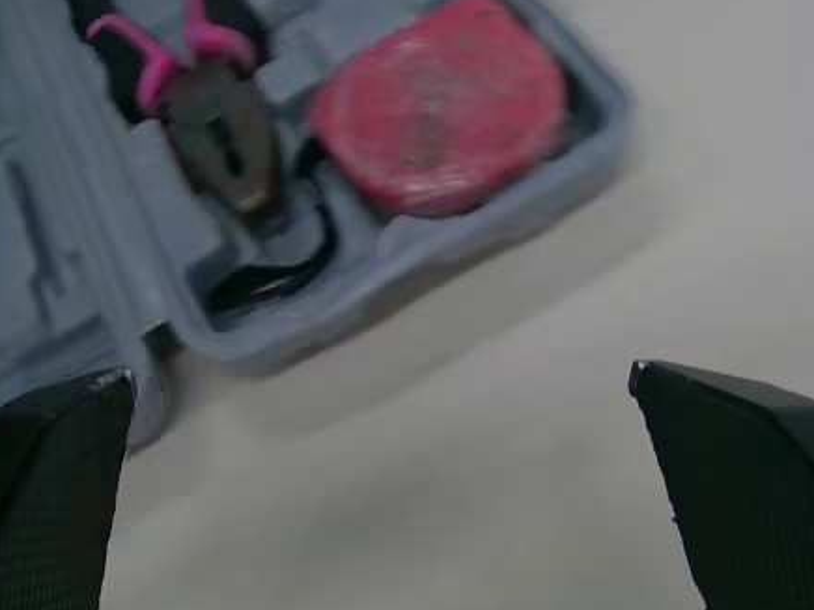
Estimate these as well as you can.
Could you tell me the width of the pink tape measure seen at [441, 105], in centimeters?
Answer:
5.8
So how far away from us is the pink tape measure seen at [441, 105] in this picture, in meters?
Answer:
0.179
